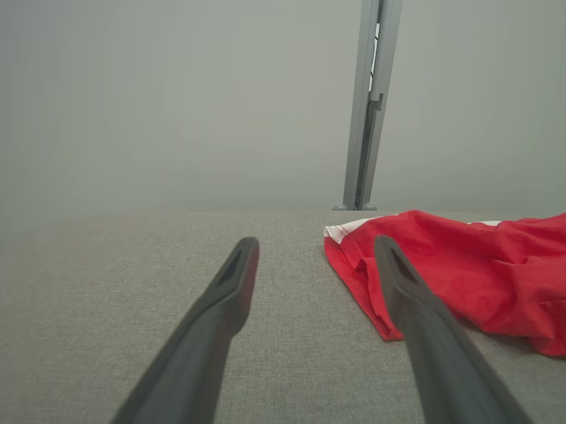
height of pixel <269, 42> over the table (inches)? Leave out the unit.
8
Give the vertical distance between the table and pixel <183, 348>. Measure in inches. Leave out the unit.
5
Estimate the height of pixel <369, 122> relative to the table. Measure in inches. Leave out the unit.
3
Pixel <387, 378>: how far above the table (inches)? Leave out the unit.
0
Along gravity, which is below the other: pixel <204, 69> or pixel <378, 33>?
pixel <204, 69>
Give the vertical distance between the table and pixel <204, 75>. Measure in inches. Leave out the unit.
6
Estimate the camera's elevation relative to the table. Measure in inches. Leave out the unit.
7
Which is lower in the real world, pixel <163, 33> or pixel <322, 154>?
pixel <322, 154>
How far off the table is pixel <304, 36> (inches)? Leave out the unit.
9
